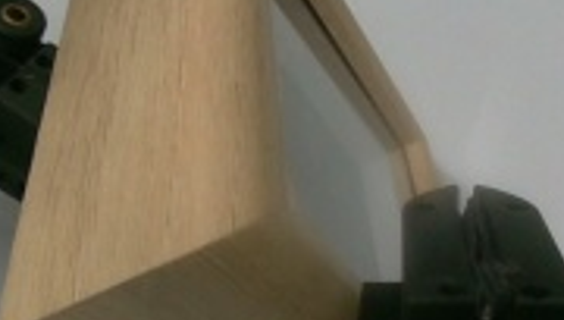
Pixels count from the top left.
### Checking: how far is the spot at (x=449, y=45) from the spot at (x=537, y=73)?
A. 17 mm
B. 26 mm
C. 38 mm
C

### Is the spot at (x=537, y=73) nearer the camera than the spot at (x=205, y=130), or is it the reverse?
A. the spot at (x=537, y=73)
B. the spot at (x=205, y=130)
B

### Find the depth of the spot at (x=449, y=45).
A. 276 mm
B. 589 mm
A

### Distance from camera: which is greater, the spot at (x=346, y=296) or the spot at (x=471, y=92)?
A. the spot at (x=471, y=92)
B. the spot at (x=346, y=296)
A

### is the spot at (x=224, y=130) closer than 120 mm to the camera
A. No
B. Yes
B

